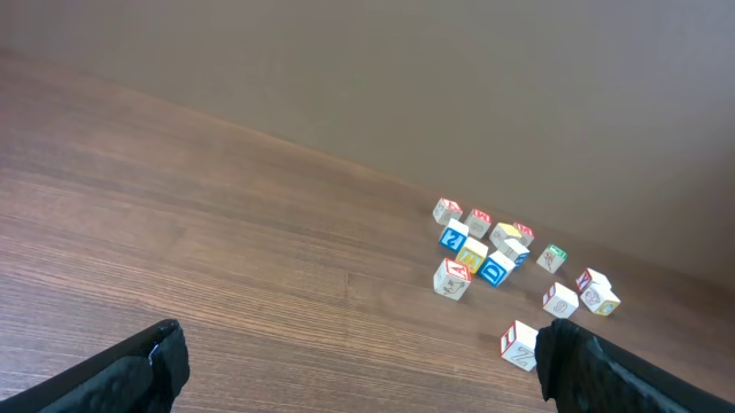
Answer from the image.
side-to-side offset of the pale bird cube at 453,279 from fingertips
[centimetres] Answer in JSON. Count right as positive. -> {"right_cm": 9.2}
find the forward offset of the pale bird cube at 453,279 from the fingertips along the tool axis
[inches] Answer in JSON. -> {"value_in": 10.5}
